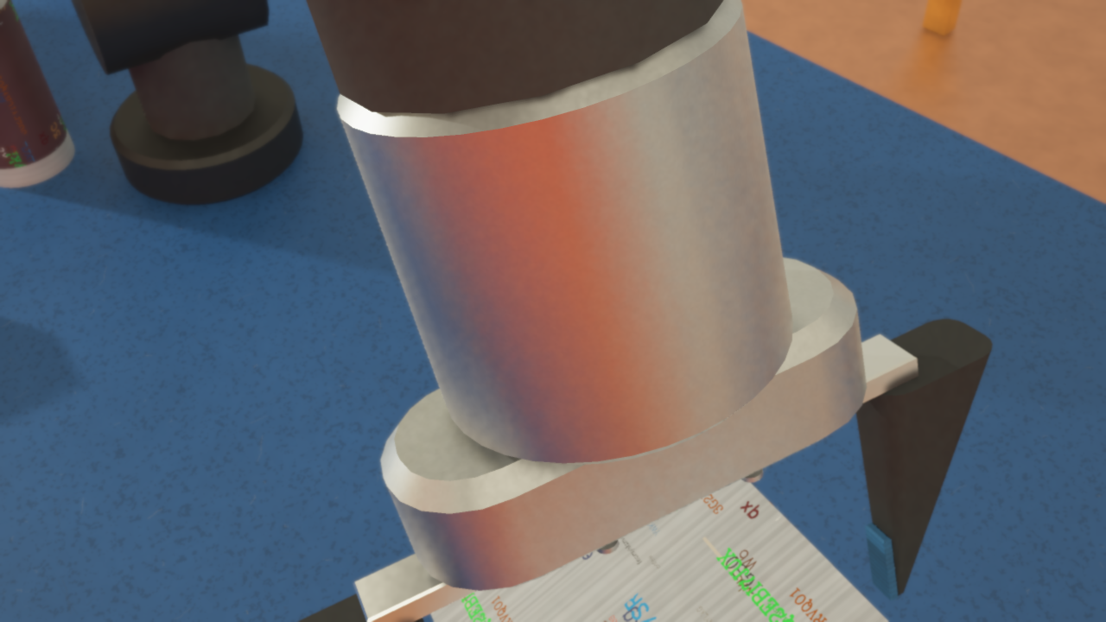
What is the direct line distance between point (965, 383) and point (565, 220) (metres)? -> 0.129 metres
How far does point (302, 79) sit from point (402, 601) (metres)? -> 0.623 metres
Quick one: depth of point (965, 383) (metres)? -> 0.252 metres
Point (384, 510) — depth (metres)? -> 0.517 metres
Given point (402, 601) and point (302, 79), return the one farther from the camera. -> point (302, 79)
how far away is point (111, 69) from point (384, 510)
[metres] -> 0.305 metres
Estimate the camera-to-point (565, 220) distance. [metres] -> 0.167 metres
